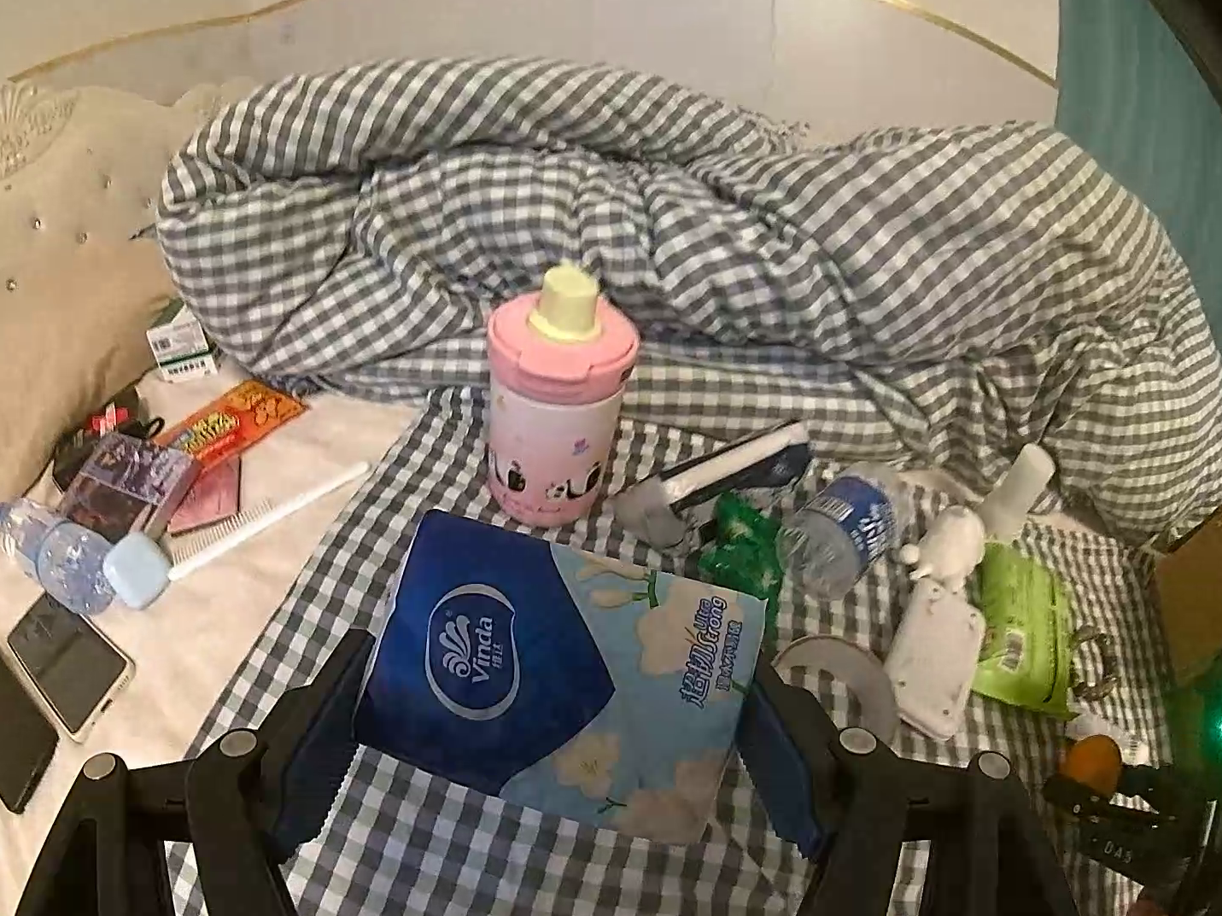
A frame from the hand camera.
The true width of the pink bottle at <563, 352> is 7.2 centimeters.
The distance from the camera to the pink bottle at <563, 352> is 26.2 centimeters.
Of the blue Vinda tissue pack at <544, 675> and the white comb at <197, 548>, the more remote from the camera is the white comb.
